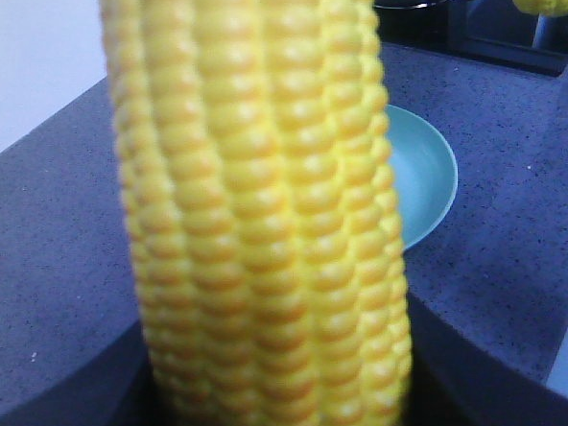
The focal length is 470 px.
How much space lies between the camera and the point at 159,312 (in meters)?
0.080

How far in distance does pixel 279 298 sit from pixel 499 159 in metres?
0.405

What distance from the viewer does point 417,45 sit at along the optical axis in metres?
0.554

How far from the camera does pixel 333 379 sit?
0.260 ft

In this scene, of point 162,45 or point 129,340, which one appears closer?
point 162,45

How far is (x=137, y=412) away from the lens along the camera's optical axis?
0.257 ft

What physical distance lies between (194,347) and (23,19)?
0.576 m

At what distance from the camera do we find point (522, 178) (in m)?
0.408

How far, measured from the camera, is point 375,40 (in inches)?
3.23

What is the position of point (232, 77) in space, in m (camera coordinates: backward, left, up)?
(-0.068, 0.007, 0.020)

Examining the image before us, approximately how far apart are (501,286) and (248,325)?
320 millimetres

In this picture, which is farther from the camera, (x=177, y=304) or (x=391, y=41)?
(x=391, y=41)

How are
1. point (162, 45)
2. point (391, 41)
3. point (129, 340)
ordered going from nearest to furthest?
point (162, 45)
point (129, 340)
point (391, 41)

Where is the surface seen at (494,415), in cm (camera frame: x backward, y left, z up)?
(-6.4, -2.8, -2.7)

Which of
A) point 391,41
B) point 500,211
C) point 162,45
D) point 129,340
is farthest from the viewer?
point 391,41

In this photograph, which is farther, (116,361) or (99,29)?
(99,29)

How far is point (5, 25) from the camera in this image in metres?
0.511

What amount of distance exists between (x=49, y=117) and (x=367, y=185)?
60.8 centimetres

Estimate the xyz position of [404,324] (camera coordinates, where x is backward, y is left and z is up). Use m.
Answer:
(-0.087, -0.022, -0.020)

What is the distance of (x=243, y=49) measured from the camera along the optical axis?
0.222ft

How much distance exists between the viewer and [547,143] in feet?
1.410

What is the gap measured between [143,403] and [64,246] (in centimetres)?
41.0

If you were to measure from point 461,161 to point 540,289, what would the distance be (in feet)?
0.444
